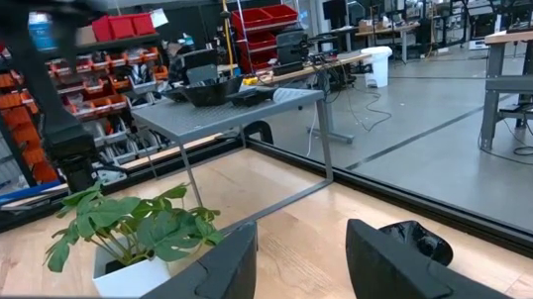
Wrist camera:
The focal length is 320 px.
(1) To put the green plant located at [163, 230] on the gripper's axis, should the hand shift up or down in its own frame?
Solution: down
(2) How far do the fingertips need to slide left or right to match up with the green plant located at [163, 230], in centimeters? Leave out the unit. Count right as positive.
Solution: -10.8
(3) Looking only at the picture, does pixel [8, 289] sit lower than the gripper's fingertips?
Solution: yes
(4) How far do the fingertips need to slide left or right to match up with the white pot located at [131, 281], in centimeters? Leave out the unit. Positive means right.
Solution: -15.0
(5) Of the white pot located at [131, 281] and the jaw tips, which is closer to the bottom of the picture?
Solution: the white pot located at [131, 281]
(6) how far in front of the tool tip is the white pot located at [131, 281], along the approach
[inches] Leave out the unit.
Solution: 6.7
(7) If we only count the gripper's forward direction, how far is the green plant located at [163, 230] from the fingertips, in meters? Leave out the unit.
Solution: 0.168
